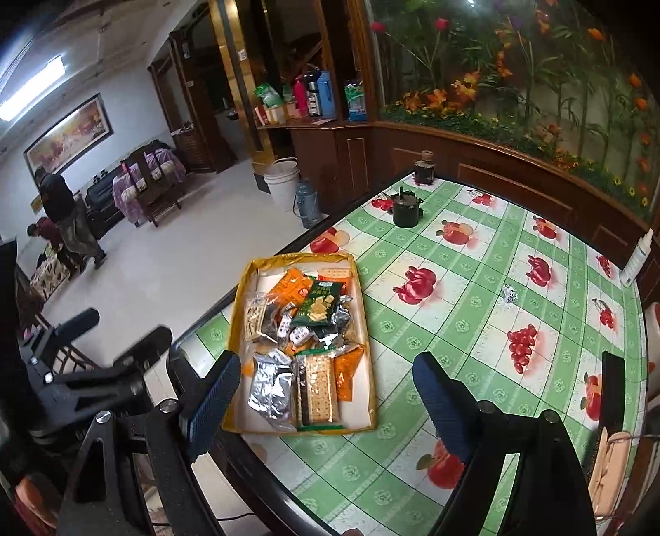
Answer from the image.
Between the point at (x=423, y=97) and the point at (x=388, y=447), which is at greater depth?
point at (x=423, y=97)

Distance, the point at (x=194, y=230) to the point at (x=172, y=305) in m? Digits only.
0.985

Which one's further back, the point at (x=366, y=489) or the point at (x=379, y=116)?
point at (x=379, y=116)

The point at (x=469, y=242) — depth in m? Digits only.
0.467

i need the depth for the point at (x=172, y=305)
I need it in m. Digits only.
1.594

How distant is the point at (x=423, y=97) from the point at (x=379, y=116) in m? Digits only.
0.325

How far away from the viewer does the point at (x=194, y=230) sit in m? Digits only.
2.257

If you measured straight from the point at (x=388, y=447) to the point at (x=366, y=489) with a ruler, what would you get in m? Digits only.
0.061

